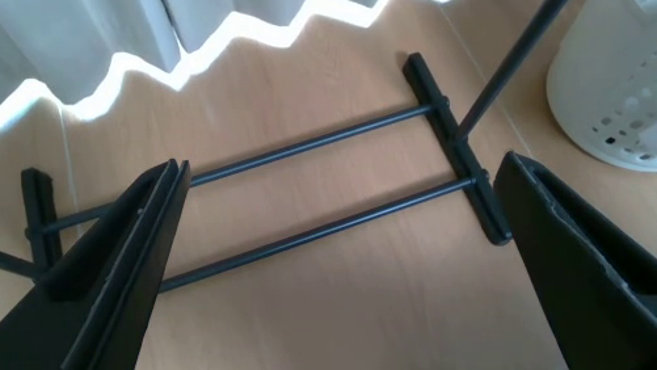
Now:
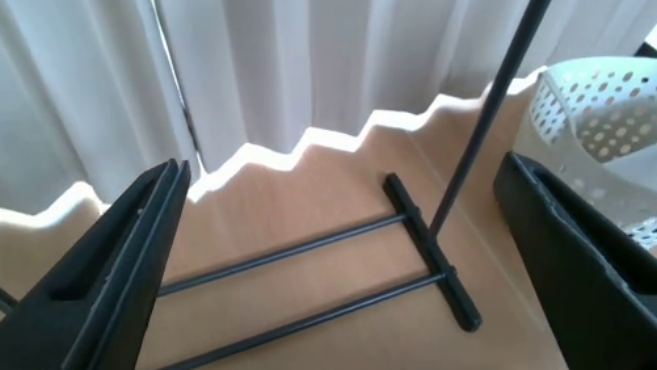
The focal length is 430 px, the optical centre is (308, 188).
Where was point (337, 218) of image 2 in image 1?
[347, 110]
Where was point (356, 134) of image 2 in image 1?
[371, 4]
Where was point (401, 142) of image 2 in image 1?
[429, 15]
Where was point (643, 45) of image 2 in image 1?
out of view
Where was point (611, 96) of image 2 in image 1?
out of view
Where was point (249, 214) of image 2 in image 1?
[241, 105]
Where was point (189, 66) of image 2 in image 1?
out of view
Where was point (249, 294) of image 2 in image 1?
[243, 201]
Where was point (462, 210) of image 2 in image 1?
[498, 101]
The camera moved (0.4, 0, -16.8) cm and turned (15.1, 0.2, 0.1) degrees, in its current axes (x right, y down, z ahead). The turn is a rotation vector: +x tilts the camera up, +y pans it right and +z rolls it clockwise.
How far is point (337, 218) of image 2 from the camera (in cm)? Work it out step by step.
Match in image 1: (347, 110)
Lens distortion: small
With the camera's turn undone = (347, 110) rotated by (-15.1, -0.2, -0.1) degrees = (345, 224)
Shift in x = 345 − 337 = 8 px, too small to triangulate
Depth by eye ≈ 102.6 cm
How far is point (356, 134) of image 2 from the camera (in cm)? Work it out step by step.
Match in image 1: (371, 4)
Lens distortion: small
With the camera's turn undone = (371, 4) rotated by (-15.1, -0.2, -0.1) degrees = (365, 127)
Shift in x = 365 − 356 = 9 px, too small to triangulate
Depth by eye ≈ 114.5 cm
